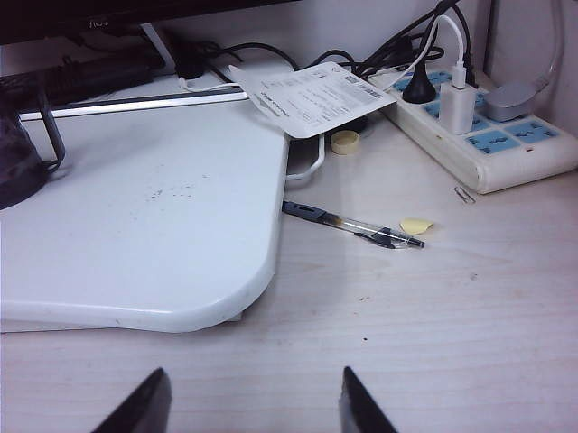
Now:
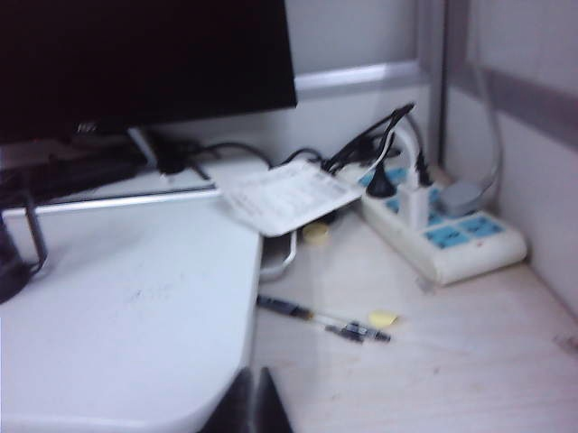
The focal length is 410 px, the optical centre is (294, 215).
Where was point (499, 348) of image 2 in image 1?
[544, 256]
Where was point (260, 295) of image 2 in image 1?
[286, 201]
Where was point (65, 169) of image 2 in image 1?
[79, 71]
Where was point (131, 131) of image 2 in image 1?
[144, 27]
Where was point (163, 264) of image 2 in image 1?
[184, 165]
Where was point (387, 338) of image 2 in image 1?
[421, 245]
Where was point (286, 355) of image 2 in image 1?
[313, 259]
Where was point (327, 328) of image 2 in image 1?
[356, 234]
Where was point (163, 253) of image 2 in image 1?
[184, 154]
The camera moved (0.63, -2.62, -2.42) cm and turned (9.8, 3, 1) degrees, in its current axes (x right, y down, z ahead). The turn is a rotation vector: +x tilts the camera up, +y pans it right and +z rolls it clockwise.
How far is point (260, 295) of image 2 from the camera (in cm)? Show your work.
In image 1: (286, 201)
Lens distortion: small
With the camera's turn undone = (286, 201) rotated by (-9.8, -3, -1) degrees = (265, 272)
Parallax in y = 272 − 295 = -23 px
Pixels from centre = 272 − 215 = 57 px
Depth = (focal length × move down − pixels from centre × move ahead) / parallax = (410 × (-2.62) − 57 × (-2.42)) / (-23) = (-1074.2 − (-137.94)) / (-23) = -936.26 / (-23) = 40.7 cm
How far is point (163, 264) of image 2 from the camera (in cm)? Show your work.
In image 1: (184, 165)
Lens distortion: small
With the camera's turn undone = (184, 165) rotated by (-9.8, -3, -1) degrees = (161, 237)
Parallax in y = 237 − 264 = -27 px
Pixels from centre = 237 − 215 = 22 px
Depth = (focal length × move down − pixels from centre × move ahead) / parallax = (410 × (-2.62) − 22 × (-2.42)) / (-27) = (-1074.2 − (-53.24)) / (-27) = -1020.96 / (-27) = 37.8 cm
